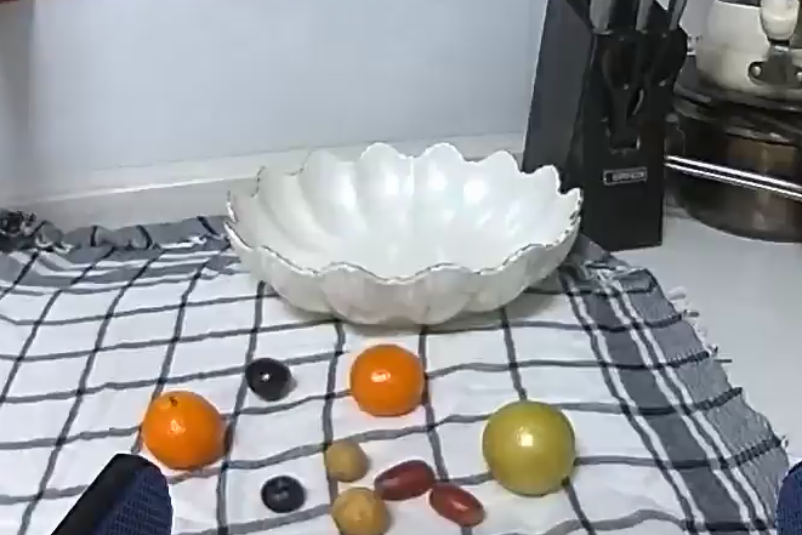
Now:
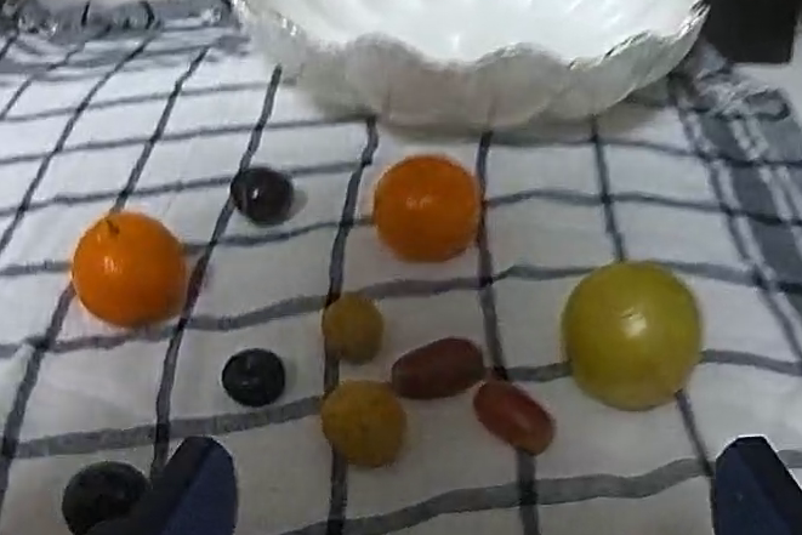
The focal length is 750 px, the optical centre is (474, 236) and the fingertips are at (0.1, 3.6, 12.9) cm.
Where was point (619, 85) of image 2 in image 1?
[517, 283]
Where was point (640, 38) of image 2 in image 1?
[528, 247]
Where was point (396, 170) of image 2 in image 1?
[361, 356]
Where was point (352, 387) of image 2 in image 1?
[348, 495]
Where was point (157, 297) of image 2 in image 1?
[208, 448]
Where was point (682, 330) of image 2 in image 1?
[559, 440]
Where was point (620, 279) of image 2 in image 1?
[516, 412]
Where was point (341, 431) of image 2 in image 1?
[345, 522]
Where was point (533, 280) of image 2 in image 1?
[463, 423]
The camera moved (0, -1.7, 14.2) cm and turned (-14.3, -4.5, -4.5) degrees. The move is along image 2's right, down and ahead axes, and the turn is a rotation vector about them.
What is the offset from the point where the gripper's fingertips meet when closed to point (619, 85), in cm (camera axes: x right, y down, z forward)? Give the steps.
In image 1: (517, 283)
Lens distortion: too large to triangulate
Estimated depth ≈ 35.9 cm
Right of the camera ≈ 7.1 cm
Down from the camera ≈ -7.4 cm
Offset = (right, down, depth) − fingertips = (7.1, -7.4, 35.9) − (0.1, 3.6, 12.9) = (7.0, -11.0, 23.0) cm
If I closed now, would that point be between the fingertips? no
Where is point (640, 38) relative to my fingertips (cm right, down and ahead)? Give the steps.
In image 1: (528, 247)
Lens distortion: too large to triangulate
Estimated depth ≈ 33.7 cm
Right of the camera ≈ 7.8 cm
Down from the camera ≈ -9.3 cm
Offset = (right, down, depth) − fingertips = (7.8, -9.3, 33.7) − (0.1, 3.6, 12.9) = (7.7, -12.9, 20.8) cm
If I closed now, would that point be between the fingertips? no
